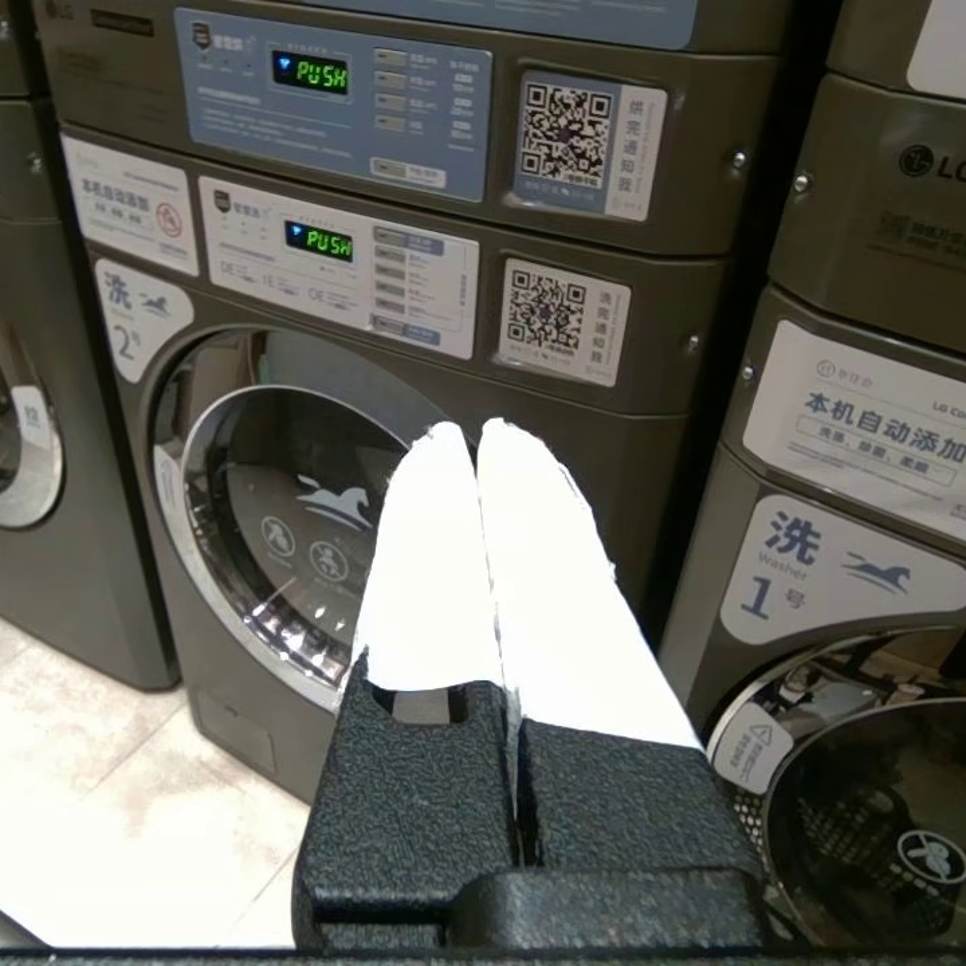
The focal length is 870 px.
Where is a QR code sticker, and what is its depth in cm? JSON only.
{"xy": [568, 112], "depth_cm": 58.3}
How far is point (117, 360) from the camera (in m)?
1.016
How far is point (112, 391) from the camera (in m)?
1.152
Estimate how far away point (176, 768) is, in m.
1.425
